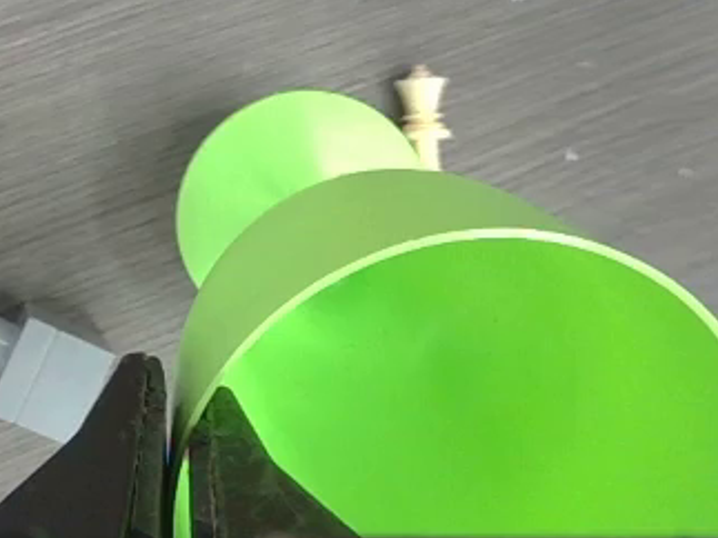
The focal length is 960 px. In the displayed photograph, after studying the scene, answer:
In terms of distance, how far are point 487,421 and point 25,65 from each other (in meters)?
0.19

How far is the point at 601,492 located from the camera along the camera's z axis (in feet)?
0.53

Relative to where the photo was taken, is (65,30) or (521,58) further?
(521,58)

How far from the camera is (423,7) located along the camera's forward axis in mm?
341

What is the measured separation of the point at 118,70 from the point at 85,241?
0.06 metres

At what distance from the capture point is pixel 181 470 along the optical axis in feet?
0.38

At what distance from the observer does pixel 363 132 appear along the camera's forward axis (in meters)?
0.28

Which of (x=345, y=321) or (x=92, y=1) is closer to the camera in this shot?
(x=345, y=321)

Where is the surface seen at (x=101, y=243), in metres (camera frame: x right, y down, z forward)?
(-0.086, -0.009, 0.309)

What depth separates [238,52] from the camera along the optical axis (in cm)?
31.9

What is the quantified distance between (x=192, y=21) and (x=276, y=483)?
0.797 feet

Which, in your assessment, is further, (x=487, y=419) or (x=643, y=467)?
(x=487, y=419)

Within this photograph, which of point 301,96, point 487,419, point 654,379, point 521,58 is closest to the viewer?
point 654,379

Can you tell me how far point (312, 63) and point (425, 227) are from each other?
213mm

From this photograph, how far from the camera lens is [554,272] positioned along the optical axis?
17.3cm

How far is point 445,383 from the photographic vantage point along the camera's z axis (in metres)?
0.19

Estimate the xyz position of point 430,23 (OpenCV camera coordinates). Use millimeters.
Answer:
(23, -85, 343)

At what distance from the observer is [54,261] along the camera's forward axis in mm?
304

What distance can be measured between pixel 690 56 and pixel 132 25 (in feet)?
0.69

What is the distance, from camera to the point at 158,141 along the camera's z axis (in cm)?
31.2

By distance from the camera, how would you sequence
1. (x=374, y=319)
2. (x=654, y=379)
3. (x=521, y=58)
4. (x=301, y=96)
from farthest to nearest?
(x=521, y=58) > (x=301, y=96) > (x=374, y=319) > (x=654, y=379)

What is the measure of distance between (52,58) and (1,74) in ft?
0.06

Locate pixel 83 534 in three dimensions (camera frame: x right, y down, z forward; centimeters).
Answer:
(-2.3, 2.3, 7.9)
